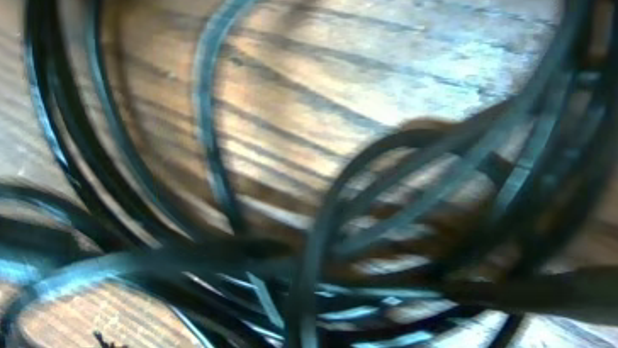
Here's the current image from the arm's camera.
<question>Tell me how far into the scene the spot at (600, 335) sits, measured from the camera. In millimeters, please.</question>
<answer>The camera is separated from the spot at (600, 335) by 112 mm.</answer>
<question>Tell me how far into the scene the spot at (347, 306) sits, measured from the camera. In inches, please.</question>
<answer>The spot at (347, 306) has a depth from the camera of 4.9 in.</answer>
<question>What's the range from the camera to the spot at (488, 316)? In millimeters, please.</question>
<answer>Along the camera's viewing axis, the spot at (488, 316) is 120 mm out.</answer>
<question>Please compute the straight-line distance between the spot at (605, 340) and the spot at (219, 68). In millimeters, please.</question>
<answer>The Euclidean distance from the spot at (605, 340) to the spot at (219, 68) measures 99 mm.</answer>
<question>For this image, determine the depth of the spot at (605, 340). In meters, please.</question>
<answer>The spot at (605, 340) appears at a camera distance of 0.112 m.</answer>
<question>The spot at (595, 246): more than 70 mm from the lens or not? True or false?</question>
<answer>True.</answer>
